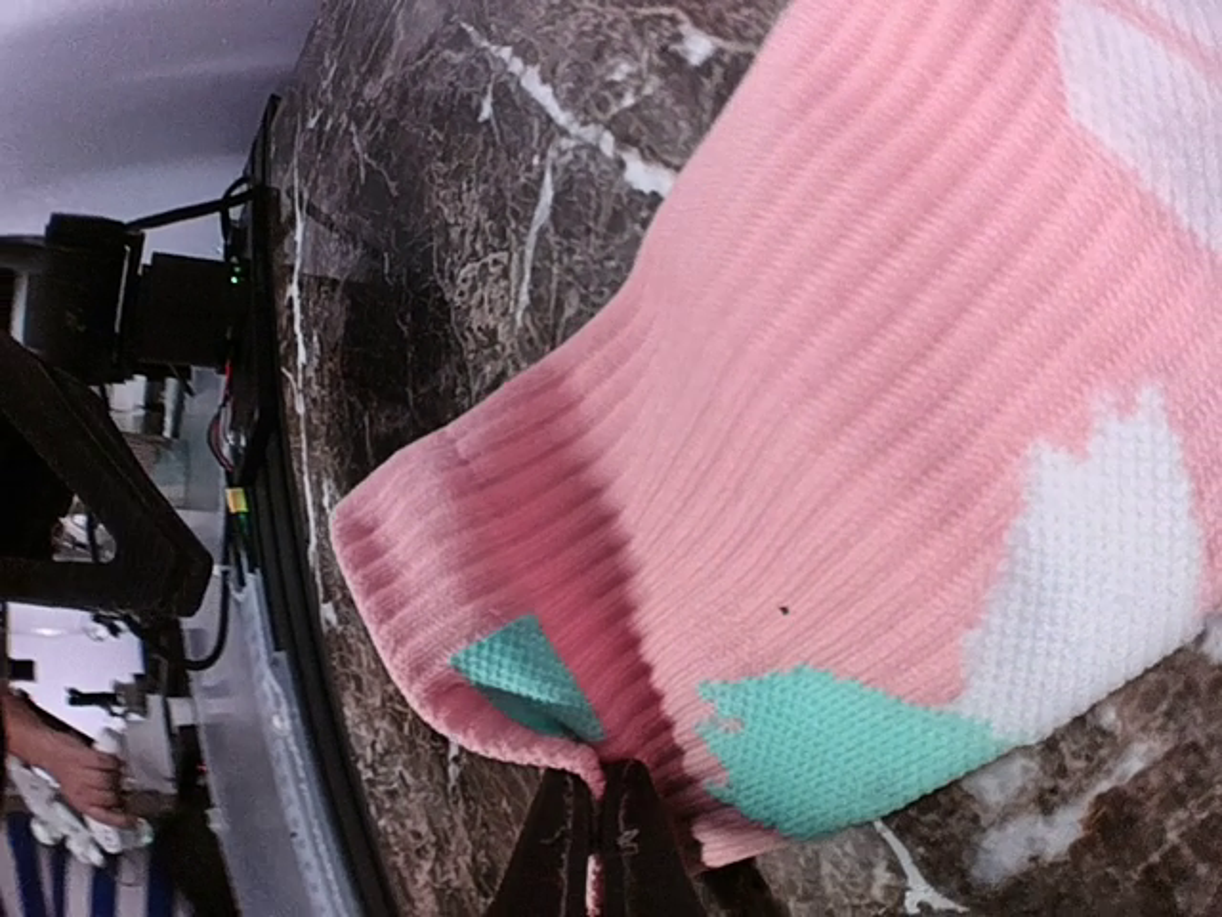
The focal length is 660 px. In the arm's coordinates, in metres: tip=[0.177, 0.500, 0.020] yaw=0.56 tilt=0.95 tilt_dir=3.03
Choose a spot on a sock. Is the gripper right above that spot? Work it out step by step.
Sock: at (854, 501)
Where the gripper would land: (595, 792)
Error right in the picture ≈ 0.043 m
Error up in the picture ≈ 0.045 m
Picture right, in the arm's axes = (cos(yaw), sin(yaw)) = (cos(0.56), sin(0.56)) = (0.847, 0.531)
Picture up, in the arm's axes = (-sin(yaw), cos(yaw)) = (-0.531, 0.847)
Move = error right × picture right + error up × picture up = 0.043 × (0.847, 0.531) + 0.045 × (-0.531, 0.847) = (0.013, 0.061) m
Goal = tip + move = (0.177, 0.500) + (0.013, 0.061) = (0.190, 0.561) m
Length of the move = √(0.013² + 0.061²) = 0.062 m
Lined up (within 0.02 m)? 0.062 ≥ 0.02, so no
